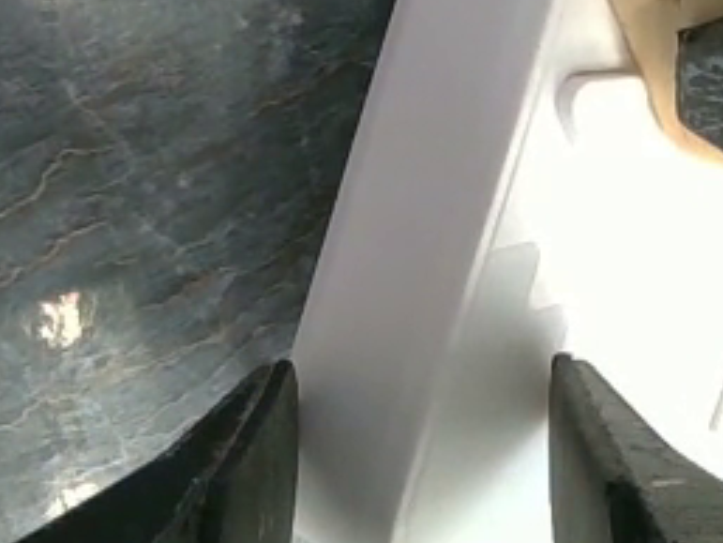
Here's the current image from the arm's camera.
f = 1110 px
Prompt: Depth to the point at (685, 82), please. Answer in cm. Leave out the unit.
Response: 12.8

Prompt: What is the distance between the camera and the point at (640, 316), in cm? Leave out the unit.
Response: 15.7

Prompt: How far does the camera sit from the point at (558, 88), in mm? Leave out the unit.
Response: 136

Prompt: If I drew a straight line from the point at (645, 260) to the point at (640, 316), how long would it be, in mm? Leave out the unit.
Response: 9

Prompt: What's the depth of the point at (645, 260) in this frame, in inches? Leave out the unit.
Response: 6.1

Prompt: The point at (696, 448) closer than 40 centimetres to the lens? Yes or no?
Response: yes

